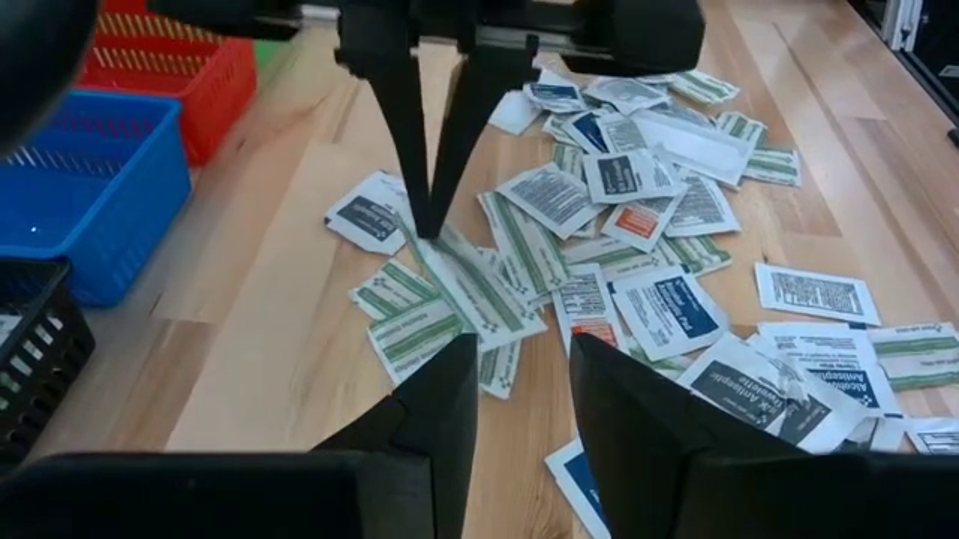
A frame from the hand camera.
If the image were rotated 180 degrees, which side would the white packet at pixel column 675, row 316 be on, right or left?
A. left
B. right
A
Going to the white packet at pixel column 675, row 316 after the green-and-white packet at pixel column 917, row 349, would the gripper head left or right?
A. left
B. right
A
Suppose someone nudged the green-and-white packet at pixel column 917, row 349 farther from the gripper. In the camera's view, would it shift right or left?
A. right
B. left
A
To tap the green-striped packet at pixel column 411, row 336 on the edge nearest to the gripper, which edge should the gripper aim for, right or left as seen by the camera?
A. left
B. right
B
